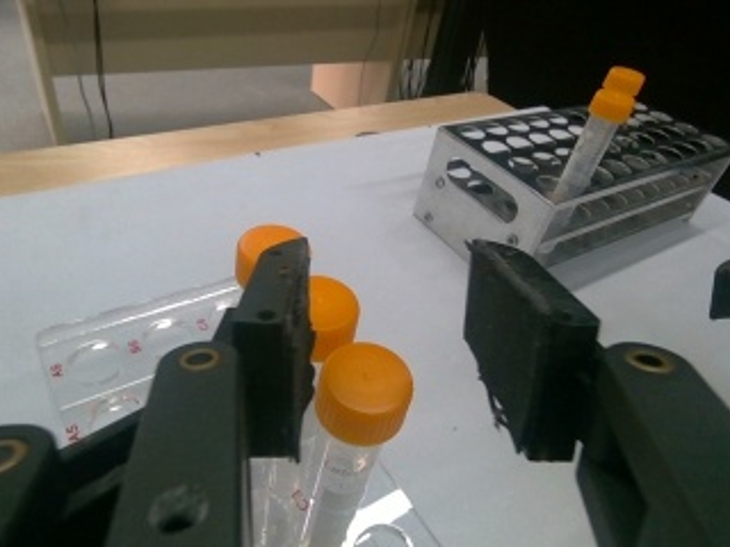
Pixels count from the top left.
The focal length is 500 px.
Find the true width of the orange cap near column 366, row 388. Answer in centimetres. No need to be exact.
Something like 2 centimetres.
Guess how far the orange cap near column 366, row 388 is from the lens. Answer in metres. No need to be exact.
0.10 metres.
